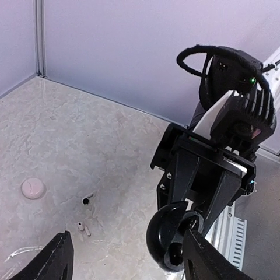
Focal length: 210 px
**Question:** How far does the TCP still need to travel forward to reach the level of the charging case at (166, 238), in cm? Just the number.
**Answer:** 1.6

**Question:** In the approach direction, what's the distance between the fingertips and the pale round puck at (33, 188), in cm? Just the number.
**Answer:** 24.9

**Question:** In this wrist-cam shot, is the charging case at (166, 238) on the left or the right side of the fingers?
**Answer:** right

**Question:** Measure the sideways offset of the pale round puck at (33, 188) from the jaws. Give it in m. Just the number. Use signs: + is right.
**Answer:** -0.192

